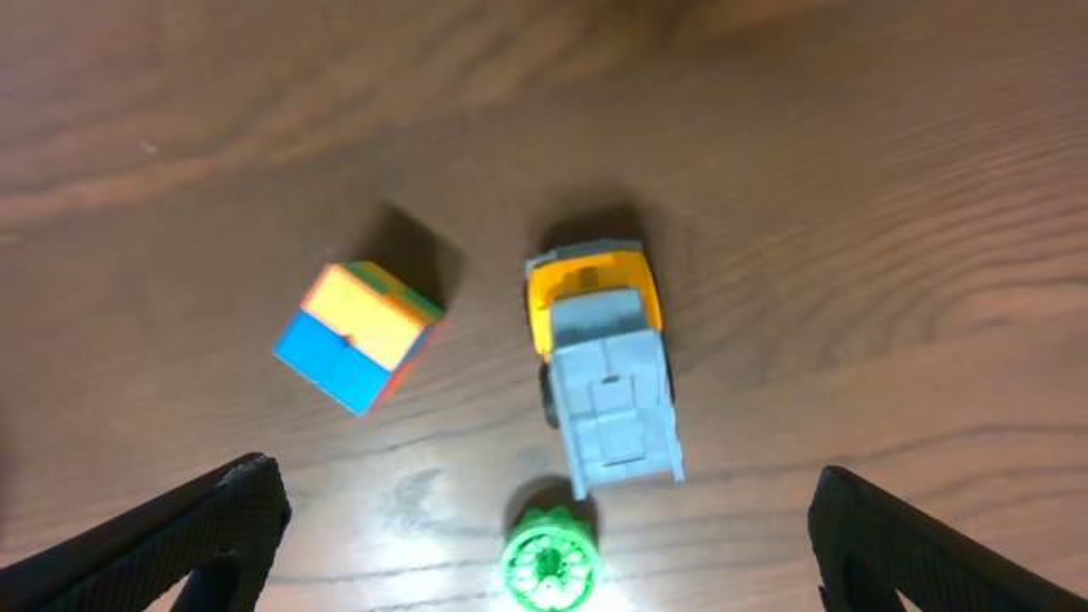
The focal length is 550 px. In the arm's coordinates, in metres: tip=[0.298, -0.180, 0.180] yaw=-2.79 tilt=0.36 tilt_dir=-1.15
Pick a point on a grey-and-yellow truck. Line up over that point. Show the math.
Grey-and-yellow truck: at (606, 368)
Spot straight below the gripper: (548, 374)
Offset right in the image ~ 0.022 m
Offset up in the image ~ 0.003 m
Image right, in the arm's axes = (cos(yaw), sin(yaw)) = (cos(-2.79), sin(-2.79)) = (-0.939, -0.344)
Image up, in the arm's axes = (-sin(yaw), cos(yaw)) = (0.344, -0.939)
Move = offset right * image right + offset up * image up = 0.022 * (-0.939, -0.344) + 0.003 * (0.344, -0.939) = (-0.020, -0.010) m
Target = tip + move = (0.298, -0.180) + (-0.020, -0.010) = (0.278, -0.190) m
Distance to move = sqrt((-0.020)**2 + (-0.010)**2) = 0.022 m
Lined up before the move (within 0.02 m)? 0.022 >= 0.02, so no
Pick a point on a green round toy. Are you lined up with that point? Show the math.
Green round toy: at (551, 563)
Spot straight below the gripper: (548, 374)
Offset right in the image ~ 0.002 m
Offset up in the image ~ -0.105 m
Image right, in the arm's axes = (cos(yaw), sin(yaw)) = (cos(-2.79), sin(-2.79)) = (-0.939, -0.344)
Image up, in the arm's axes = (-sin(yaw), cos(yaw)) = (0.344, -0.939)
Move = offset right * image right + offset up * image up = 0.002 * (-0.939, -0.344) + (-0.105) * (0.344, -0.939) = (-0.038, 0.098) m
Target = tip + move = (0.298, -0.180) + (-0.038, 0.098) = (0.260, -0.082) m
Distance to move = sqrt((-0.038)**2 + 0.098**2) = 0.105 m
Lined up (within 0.02 m)? 0.105 >= 0.02, so no
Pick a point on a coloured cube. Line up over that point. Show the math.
Coloured cube: at (356, 334)
Spot straight below the gripper: (548, 374)
Offset right in the image ~ -0.084 m
Offset up in the image ~ 0.011 m
Image right, in the arm's axes = (cos(yaw), sin(yaw)) = (cos(-2.79), sin(-2.79)) = (-0.939, -0.344)
Image up, in the arm's axes = (-sin(yaw), cos(yaw)) = (0.344, -0.939)
Move = offset right * image right + offset up * image up = -0.084 * (-0.939, -0.344) + 0.011 * (0.344, -0.939) = (0.083, 0.019) m
Target = tip + move = (0.298, -0.180) + (0.083, 0.019) = (0.381, -0.161) m
Distance to move = sqrt(0.083**2 + 0.019**2) = 0.085 m
Lined up before the move (within 0.02 m)? 0.085 >= 0.02, so no
